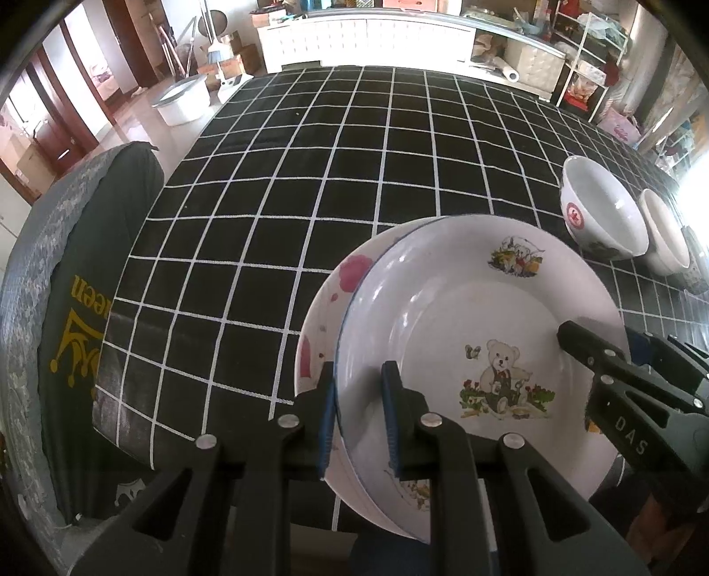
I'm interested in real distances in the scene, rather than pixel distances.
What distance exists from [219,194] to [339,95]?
0.21 m

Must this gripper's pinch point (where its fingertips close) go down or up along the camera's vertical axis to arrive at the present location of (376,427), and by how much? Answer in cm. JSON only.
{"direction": "down", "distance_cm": 2.0}

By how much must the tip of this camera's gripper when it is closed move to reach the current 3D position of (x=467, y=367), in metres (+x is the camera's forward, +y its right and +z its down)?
(0.004, 0.059, 0.003)

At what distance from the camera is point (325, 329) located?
0.452 ft

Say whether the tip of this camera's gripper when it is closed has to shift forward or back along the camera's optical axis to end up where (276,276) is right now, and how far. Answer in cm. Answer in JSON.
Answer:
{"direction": "forward", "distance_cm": 6.3}

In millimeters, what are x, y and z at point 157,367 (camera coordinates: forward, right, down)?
(168, -160, 57)

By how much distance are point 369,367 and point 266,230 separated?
15.0cm

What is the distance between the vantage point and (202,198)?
0.23m

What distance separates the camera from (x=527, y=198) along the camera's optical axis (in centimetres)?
21.6

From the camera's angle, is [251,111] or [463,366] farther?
[251,111]

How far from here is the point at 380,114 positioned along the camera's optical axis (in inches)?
10.53

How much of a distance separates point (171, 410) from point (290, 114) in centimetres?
34.1

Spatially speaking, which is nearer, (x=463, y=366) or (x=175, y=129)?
(x=463, y=366)

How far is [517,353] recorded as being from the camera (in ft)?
0.45

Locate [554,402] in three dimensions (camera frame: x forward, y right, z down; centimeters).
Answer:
(12.6, 12.1, 6.5)

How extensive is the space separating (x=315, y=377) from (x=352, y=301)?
0.04 m

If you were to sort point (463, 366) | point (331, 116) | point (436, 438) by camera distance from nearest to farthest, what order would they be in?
point (436, 438) < point (463, 366) < point (331, 116)

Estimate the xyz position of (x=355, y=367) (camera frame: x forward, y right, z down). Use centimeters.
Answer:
(11.1, -0.1, 3.0)

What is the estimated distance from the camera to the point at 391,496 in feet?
0.29

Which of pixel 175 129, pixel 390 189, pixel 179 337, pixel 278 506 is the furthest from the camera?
pixel 175 129

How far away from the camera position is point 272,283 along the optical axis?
19.1 cm

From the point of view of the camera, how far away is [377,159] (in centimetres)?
23.5

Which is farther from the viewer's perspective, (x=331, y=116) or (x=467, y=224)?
(x=331, y=116)

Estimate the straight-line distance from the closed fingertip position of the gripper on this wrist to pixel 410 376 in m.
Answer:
0.03

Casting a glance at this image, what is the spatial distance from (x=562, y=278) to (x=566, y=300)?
0.01 metres

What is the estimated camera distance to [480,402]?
0.13 metres

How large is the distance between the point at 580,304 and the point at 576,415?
7.1 centimetres
